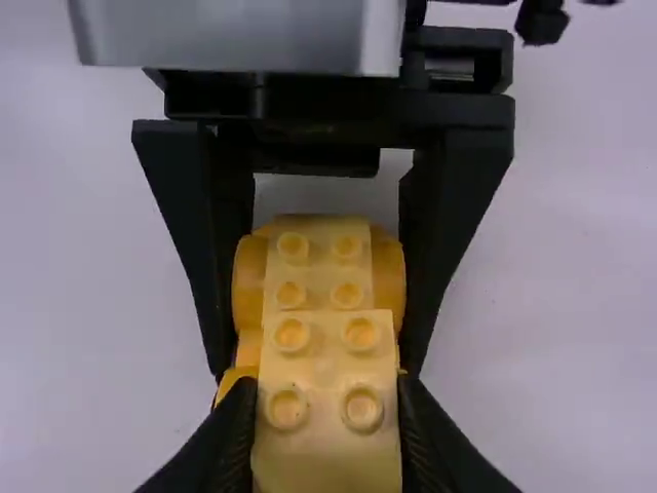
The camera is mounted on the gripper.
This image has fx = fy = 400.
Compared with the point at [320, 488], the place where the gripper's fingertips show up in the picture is higher.
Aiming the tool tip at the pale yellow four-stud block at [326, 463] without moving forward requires 0.1 centimetres left and 0.3 centimetres down.
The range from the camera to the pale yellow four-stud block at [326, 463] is 8.3 centimetres.
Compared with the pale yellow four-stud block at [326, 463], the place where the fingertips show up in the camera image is higher.
